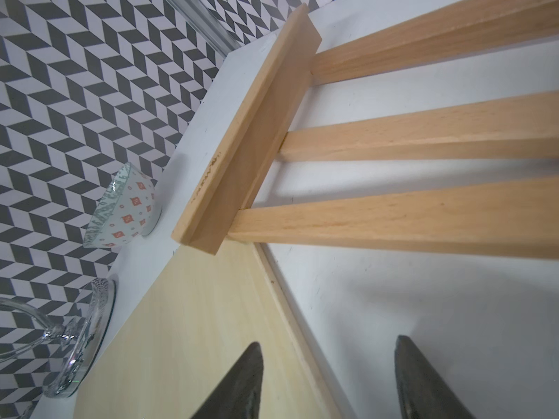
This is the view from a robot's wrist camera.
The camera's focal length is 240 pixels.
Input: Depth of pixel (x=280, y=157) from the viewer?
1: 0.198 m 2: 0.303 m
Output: 1: 0.198 m
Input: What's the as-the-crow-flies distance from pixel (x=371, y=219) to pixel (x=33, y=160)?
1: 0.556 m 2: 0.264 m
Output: 1: 0.556 m
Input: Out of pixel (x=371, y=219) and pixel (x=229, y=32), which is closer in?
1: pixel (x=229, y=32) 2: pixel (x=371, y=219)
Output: 2: pixel (x=371, y=219)
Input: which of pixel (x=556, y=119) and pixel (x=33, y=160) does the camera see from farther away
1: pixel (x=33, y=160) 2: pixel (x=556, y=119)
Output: 1: pixel (x=33, y=160)
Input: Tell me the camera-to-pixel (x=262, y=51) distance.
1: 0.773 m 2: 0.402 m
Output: 2: 0.402 m
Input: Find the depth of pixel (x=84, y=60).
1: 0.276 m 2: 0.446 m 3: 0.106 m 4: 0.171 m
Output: 2: 0.446 m
